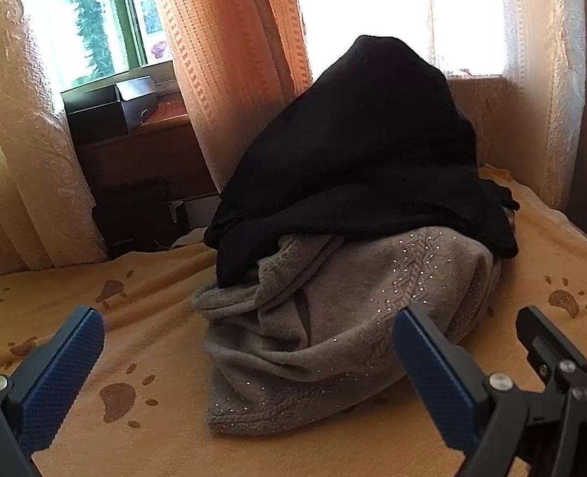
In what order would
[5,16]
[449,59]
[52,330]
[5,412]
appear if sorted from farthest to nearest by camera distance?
[449,59] → [52,330] → [5,16] → [5,412]

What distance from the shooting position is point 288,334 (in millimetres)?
245

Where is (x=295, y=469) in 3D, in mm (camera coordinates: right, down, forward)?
(7, 163, 205)

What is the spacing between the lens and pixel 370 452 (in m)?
0.210

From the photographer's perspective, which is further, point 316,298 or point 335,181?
point 335,181

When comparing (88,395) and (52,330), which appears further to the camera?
(52,330)

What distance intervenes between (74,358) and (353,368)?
178 millimetres

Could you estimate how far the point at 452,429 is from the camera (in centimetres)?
7.1

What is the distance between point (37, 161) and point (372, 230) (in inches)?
13.28

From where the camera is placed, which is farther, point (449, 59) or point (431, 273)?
point (449, 59)

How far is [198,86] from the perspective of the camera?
1.048 ft

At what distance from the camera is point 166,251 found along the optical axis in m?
0.421

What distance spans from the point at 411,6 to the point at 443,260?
0.306m

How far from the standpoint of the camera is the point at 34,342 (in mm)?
290

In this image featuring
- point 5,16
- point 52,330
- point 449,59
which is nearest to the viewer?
point 5,16

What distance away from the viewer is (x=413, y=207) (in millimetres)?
277

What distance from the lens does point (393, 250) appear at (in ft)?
0.835

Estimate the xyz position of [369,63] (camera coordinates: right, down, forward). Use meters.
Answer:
(0.079, -0.168, 0.305)

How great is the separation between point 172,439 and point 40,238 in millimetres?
315

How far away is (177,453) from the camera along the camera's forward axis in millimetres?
216

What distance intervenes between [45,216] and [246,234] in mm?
263

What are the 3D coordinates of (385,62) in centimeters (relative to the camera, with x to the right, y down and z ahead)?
(9.5, -16.8, 30.0)

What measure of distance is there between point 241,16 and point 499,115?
1.350 feet
